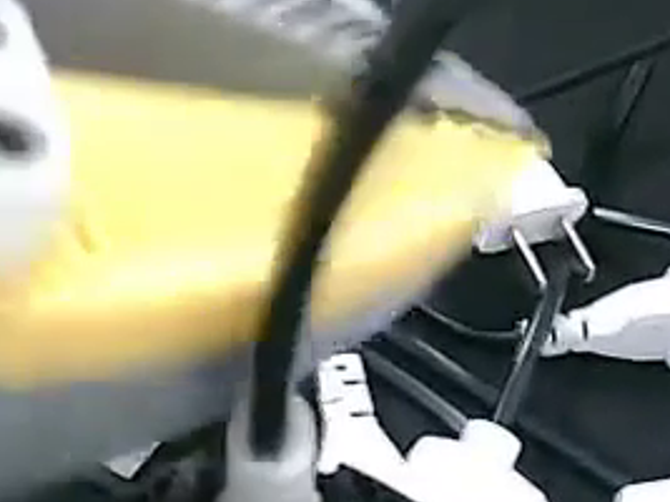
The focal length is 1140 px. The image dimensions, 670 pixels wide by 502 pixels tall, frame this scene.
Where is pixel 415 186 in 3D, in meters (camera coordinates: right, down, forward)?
(0.008, -0.006, 0.109)

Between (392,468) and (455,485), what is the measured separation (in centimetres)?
1.9

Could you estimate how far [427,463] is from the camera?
0.718 ft

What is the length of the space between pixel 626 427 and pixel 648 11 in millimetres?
121

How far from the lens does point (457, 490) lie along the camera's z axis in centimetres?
21.0

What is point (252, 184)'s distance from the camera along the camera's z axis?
99 millimetres

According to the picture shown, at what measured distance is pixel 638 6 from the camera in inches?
12.33

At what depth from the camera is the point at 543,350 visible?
25.1 cm

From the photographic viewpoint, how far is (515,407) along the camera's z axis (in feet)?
0.793

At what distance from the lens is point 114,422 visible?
95 millimetres

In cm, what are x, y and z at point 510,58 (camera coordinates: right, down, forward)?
(4.6, -5.0, 30.0)

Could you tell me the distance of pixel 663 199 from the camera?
284 millimetres

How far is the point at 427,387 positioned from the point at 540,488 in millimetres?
33

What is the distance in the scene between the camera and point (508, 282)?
0.268 metres

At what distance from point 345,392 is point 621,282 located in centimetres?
7.8

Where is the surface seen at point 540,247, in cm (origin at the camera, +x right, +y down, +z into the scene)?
(4.7, -0.1, 26.3)
